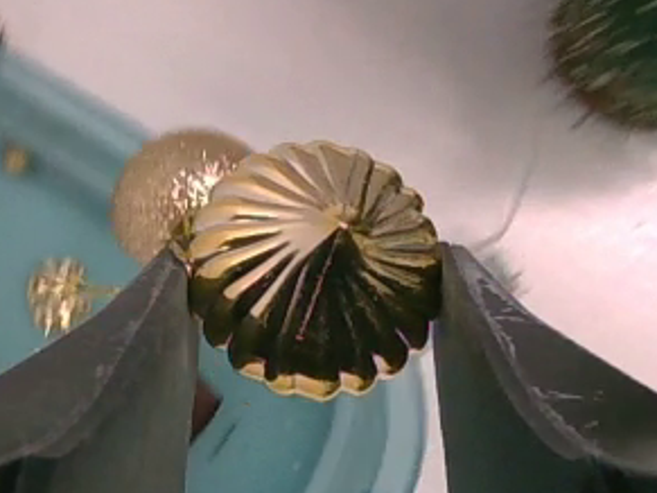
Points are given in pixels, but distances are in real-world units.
Operator: Please give distance of the point at (x=100, y=197) from the point at (x=253, y=182). Tell me briefly.
Robot: Close to 0.338 metres.
Operator: What's the range from the camera to the point at (x=147, y=32)? Answer in a sentence.
Robot: I'd estimate 0.469 metres.
Operator: Depth reading at the point at (x=477, y=457)? Tell me briefly.
Robot: 0.091 metres from the camera.
Operator: So how far away from us is the point at (x=378, y=437) in this picture? Tell me briefly.
Robot: Approximately 0.435 metres.
